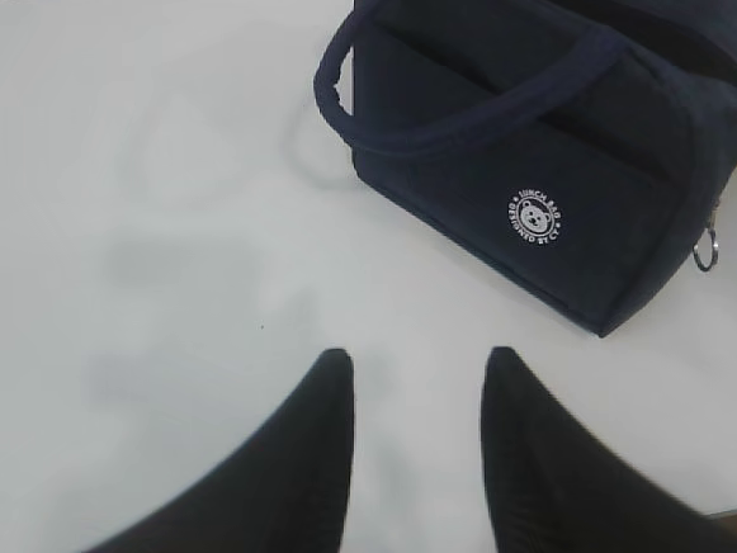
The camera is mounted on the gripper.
Input: If the white logo were slid straight up to the top edge of the photo, would it still be in the left half?
Output: No
Input: If each half of the frame held a separate inventory, which half's inventory, left or right, would be missing the white logo?
Output: Left
